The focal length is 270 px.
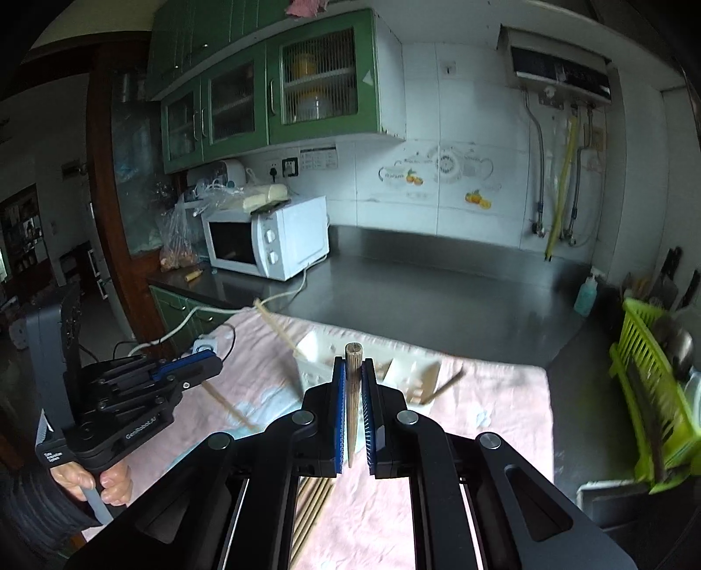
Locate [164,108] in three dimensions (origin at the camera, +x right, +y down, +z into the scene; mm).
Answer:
(-898, -921, 822)

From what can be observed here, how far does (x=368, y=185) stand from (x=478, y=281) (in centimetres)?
55.5

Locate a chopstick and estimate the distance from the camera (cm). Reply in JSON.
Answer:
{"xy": [353, 386], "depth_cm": 12.0}

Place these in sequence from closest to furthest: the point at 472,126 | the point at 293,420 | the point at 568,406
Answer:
the point at 293,420 → the point at 568,406 → the point at 472,126

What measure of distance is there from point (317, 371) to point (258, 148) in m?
0.771

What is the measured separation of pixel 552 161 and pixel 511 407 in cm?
82.3

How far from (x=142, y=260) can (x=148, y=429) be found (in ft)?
4.389

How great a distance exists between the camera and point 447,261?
3.230 ft

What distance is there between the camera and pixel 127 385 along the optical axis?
0.508 feet

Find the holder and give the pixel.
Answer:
(373, 358)

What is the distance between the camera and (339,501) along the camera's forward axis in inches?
11.38

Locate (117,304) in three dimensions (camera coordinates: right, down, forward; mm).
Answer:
(-1420, 40, 1195)

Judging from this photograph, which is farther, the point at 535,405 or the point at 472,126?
the point at 472,126

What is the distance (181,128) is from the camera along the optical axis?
88.1cm

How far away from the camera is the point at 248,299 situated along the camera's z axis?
0.824m

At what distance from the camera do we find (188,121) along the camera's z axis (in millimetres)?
855

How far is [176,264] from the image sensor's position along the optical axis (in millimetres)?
1087

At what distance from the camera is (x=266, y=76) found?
61.3cm

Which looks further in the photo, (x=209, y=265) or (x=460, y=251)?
(x=209, y=265)
